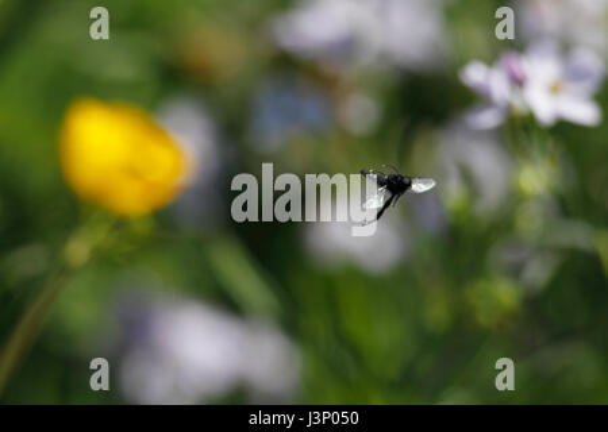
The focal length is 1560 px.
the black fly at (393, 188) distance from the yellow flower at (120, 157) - 6.7 centimeters
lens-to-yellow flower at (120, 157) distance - 30.3 centimeters
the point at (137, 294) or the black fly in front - the black fly
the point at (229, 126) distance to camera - 37.6 centimeters
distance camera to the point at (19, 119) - 35.3 centimeters
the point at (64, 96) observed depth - 37.0 centimeters
